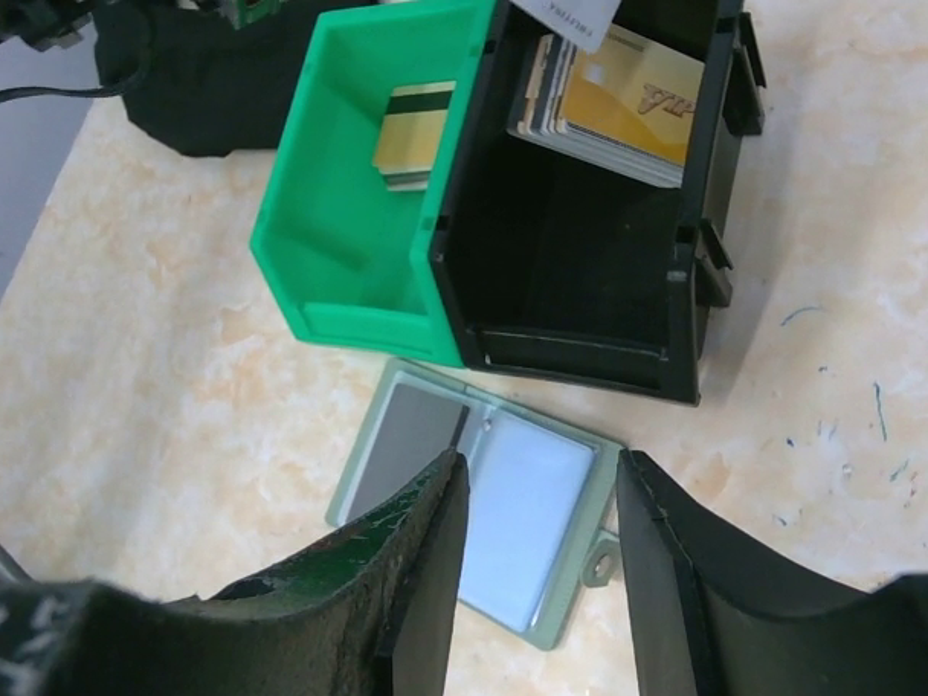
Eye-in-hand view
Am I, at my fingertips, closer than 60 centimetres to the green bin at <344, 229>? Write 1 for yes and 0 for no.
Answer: 1
